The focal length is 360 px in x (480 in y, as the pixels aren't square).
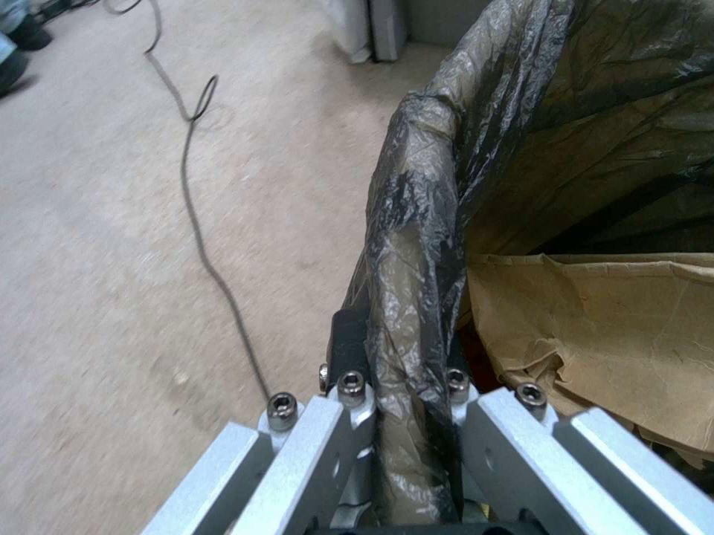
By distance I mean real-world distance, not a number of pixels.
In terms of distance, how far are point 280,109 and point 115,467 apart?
0.598 metres

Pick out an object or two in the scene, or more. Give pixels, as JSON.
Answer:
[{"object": "tan paper scrap", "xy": [596, 334]}]

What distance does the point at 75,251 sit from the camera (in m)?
0.718

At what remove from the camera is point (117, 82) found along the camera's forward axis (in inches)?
39.40

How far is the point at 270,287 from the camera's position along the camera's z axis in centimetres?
59.5

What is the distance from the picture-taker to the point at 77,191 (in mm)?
811

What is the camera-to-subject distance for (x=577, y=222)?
0.763ft

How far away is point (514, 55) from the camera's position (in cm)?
16.4

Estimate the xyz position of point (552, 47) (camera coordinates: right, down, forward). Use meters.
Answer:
(0.091, -0.077, 0.166)

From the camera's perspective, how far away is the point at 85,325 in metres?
0.628

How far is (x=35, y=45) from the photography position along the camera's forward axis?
1202mm

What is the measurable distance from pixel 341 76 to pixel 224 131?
28.4cm

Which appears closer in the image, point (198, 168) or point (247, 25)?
point (198, 168)

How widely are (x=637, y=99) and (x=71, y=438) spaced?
714 millimetres

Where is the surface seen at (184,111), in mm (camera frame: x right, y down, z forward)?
(-412, -289, 874)

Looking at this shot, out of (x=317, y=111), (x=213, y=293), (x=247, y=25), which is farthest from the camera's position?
(x=247, y=25)

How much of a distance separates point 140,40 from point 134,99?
0.875 ft

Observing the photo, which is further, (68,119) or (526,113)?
(68,119)
